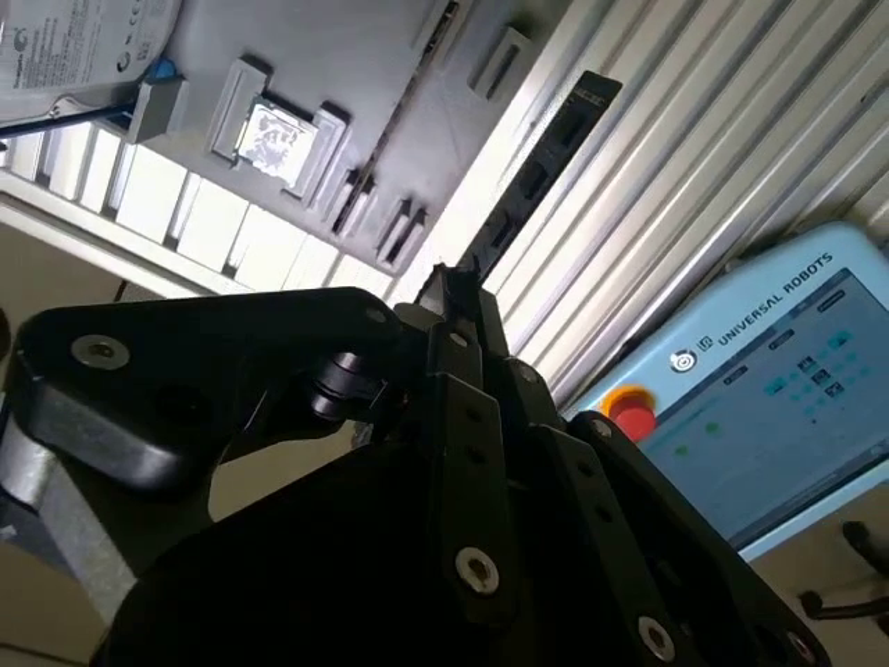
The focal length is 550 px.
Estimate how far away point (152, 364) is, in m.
0.074
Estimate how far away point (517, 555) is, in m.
0.068
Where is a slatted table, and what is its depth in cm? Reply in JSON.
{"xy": [724, 154], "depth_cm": 32.4}
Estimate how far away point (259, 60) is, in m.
0.293
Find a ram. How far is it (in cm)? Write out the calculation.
Position in the image: (557, 146)
Endpoints: (473, 265), (604, 78)
Size in pixels = √((604 − 473)² + (265 − 78)²) = 228 px
Actual size ≈ 6.0 cm
Depth = focal length × actual size / size in pixels = 550 × 6.0 / 228 = 14.5 cm
